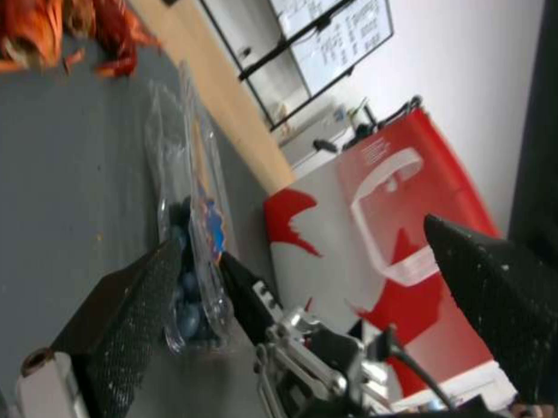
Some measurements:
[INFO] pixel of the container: 193,272
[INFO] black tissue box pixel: not visible
